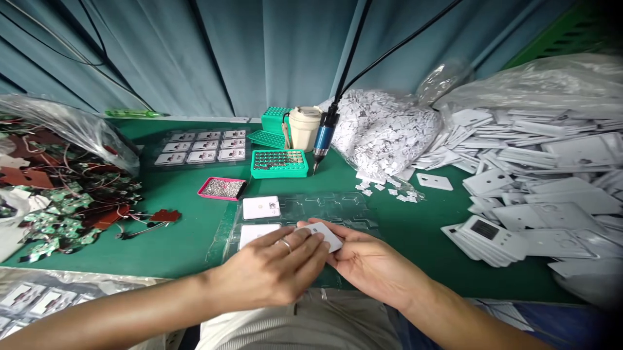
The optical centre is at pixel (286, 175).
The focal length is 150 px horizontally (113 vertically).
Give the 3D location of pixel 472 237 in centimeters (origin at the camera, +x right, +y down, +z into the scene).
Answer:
(29.7, 13.1, 24.5)

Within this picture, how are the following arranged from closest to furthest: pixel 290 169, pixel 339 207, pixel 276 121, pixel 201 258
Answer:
pixel 201 258 → pixel 339 207 → pixel 290 169 → pixel 276 121

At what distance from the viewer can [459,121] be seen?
37.7 cm

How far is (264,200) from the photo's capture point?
1.017 feet

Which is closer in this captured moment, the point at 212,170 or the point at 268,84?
the point at 212,170

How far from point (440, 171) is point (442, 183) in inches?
2.45

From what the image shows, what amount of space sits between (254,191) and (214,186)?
0.096 meters

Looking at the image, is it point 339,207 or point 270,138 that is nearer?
point 339,207

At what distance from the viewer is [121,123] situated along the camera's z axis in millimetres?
601

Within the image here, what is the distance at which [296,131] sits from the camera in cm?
39.5

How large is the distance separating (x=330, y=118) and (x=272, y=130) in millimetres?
300

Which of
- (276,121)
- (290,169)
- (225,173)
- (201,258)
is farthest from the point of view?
(276,121)

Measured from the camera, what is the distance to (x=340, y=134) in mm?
405

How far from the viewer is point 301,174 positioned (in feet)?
1.205

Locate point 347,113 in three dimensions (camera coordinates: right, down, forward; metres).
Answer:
(0.155, -0.211, 0.388)

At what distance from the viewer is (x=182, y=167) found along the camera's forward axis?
402 mm

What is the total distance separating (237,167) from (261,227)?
0.722 feet

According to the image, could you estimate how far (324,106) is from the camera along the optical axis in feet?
1.503

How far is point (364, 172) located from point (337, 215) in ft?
0.548

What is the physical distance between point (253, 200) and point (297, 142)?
24.2cm

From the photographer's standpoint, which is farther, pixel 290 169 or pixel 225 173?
pixel 225 173

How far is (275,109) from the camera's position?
0.504 m

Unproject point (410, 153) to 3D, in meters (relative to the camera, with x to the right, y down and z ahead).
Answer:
(0.295, -0.072, 0.365)
